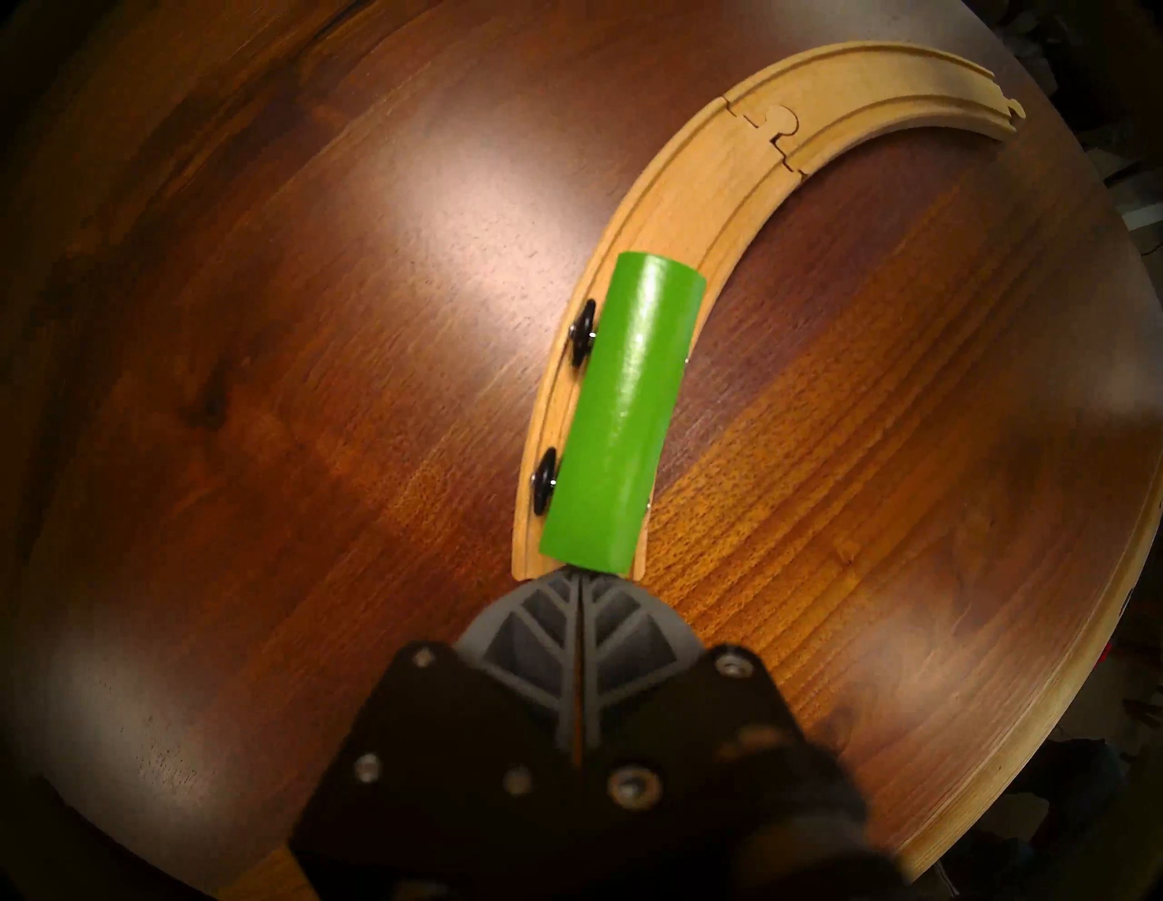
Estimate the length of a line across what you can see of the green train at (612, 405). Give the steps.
True size ~ 8.3 cm
Edge pixels: (571, 563), (652, 254)
Size in pixels = sqrt((652 - 571)**2 + (563 - 254)**2) = 319 px
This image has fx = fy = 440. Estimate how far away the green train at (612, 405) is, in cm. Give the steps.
Distance from the camera = focal length * true size / size in pixels = 440 * 8.3 / 319 = 11.4 cm
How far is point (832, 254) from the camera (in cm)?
14.6
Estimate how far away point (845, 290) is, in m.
0.15
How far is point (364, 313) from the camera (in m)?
0.14
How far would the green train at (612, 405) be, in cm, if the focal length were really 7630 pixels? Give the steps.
Distance from the camera = focal length * true size / size in pixels = 7630 * 8.3 / 319 = 198.5 cm
